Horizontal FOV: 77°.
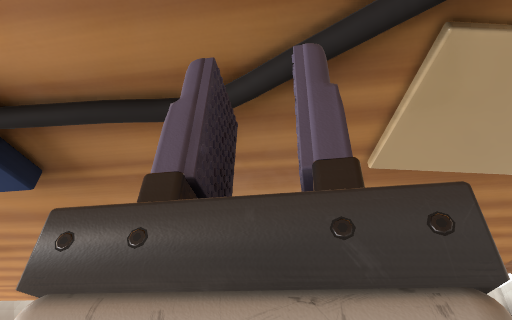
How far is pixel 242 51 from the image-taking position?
7.48 inches

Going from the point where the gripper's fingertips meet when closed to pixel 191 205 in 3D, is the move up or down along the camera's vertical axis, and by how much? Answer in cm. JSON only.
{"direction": "down", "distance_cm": 3.8}

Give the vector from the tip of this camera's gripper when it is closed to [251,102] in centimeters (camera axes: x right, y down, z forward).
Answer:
(-0.5, -1.2, 9.5)

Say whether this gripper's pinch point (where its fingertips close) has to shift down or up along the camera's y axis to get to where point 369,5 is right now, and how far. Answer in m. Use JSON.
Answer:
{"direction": "up", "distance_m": 0.049}

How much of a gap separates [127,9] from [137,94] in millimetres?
62

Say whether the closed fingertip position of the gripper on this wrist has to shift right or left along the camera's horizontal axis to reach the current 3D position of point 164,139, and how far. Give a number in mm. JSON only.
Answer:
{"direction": "left", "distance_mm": 29}

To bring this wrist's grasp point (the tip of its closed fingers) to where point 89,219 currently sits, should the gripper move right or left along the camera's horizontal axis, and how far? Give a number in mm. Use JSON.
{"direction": "left", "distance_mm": 41}

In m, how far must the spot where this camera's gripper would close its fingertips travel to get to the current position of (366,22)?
0.072

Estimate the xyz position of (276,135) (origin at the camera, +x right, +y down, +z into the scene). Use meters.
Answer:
(0.016, -0.019, 0.251)

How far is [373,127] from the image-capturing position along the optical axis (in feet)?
0.790

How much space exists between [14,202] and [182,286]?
389 mm

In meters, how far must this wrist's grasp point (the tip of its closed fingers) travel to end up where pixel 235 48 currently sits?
0.072

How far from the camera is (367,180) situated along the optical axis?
11.83 inches

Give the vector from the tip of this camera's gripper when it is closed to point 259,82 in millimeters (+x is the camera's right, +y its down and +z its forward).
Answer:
(0, -18, 62)

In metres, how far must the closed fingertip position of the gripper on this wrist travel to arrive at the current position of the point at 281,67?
0.060

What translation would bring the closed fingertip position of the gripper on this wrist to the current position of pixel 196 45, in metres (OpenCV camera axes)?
(-0.037, -0.039, 0.059)

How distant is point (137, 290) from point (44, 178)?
0.308m

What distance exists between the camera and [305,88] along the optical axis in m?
0.097

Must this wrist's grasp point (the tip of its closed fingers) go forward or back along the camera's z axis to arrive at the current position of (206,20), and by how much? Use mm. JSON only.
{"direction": "forward", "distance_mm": 46}

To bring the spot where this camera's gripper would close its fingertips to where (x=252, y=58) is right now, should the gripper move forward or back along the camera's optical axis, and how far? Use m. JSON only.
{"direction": "forward", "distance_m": 0.065}
